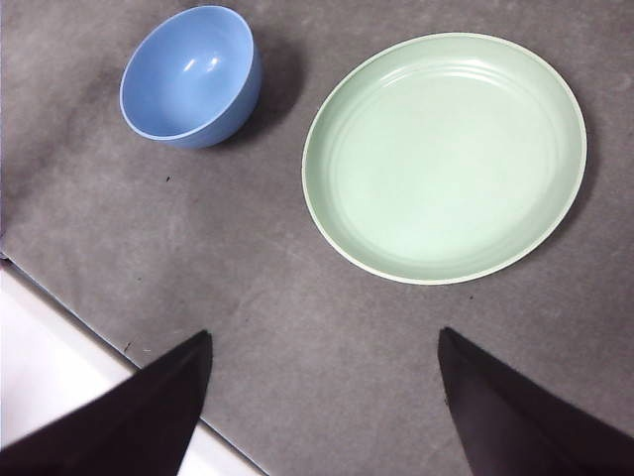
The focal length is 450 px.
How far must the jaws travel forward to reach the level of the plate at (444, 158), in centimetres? 24.2
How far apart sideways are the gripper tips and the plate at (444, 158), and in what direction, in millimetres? right by 92
